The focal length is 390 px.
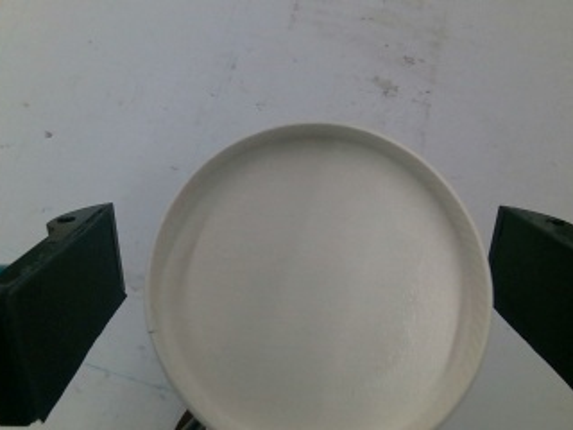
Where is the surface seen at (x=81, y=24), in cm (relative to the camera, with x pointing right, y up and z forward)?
(-16.7, 15.6, 30.6)

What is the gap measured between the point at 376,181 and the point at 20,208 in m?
0.287

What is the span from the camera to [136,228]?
0.269 m

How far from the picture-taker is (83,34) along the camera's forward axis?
0.997 ft

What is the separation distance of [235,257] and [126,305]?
0.220 meters

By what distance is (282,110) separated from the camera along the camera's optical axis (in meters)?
0.294

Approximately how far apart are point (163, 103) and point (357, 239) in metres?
0.264

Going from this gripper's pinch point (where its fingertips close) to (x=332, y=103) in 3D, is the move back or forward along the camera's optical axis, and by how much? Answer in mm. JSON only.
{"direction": "forward", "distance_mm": 183}

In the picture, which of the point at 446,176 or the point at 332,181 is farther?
the point at 446,176

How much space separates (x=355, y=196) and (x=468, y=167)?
252 mm

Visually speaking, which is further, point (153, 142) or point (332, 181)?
point (153, 142)

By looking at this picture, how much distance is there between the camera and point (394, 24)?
31.6cm

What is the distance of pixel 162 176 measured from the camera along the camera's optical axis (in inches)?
10.95

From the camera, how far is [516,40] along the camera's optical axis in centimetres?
31.6

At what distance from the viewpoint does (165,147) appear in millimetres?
284

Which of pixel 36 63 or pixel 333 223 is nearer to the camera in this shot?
pixel 333 223

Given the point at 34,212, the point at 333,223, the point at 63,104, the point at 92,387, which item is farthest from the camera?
the point at 63,104

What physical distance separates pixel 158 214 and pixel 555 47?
1.097 ft

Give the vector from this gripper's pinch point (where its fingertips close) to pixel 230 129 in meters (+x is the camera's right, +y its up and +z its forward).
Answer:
(-0.046, 0.071, 0.175)

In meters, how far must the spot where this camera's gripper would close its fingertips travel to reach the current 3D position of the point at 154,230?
0.182

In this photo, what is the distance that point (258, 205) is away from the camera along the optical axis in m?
0.069

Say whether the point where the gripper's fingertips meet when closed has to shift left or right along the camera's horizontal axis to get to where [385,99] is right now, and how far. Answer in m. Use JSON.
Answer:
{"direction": "right", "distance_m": 0.071}

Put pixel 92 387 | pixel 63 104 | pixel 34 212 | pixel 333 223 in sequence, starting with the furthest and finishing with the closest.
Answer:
1. pixel 63 104
2. pixel 34 212
3. pixel 92 387
4. pixel 333 223

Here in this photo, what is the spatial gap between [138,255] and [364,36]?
9.49 inches

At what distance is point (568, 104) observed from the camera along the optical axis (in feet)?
0.999

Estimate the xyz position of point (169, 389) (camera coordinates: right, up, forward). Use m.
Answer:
(-0.076, -0.112, 0.246)

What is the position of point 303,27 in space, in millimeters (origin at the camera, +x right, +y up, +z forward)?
(13, 150, 312)
